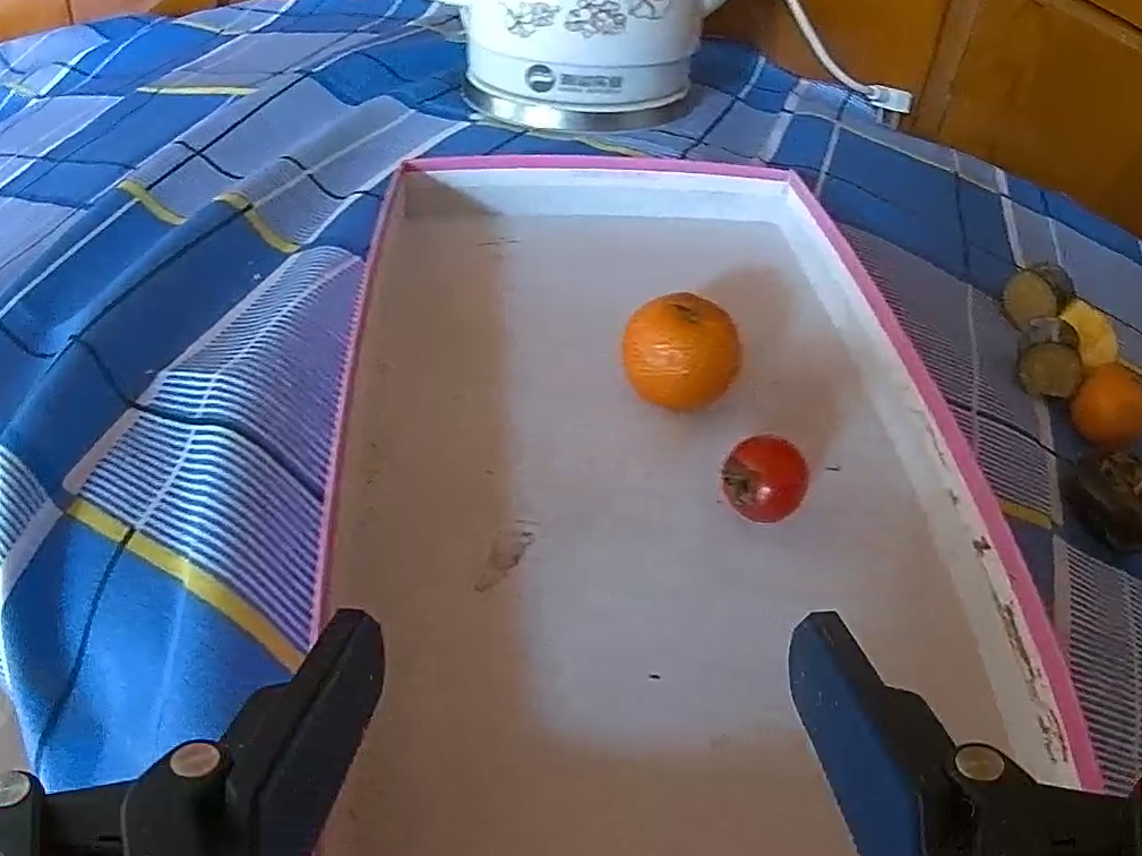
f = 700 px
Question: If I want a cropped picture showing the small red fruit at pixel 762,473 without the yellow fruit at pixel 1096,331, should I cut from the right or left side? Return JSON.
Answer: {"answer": "right"}

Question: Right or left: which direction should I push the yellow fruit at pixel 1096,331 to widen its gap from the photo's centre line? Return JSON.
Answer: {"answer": "right"}

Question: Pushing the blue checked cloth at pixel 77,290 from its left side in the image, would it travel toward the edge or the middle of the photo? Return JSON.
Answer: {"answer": "the middle"}

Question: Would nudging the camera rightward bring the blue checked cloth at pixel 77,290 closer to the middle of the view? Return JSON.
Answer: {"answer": "no"}

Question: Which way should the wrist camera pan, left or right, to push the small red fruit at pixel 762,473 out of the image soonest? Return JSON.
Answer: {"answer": "left"}

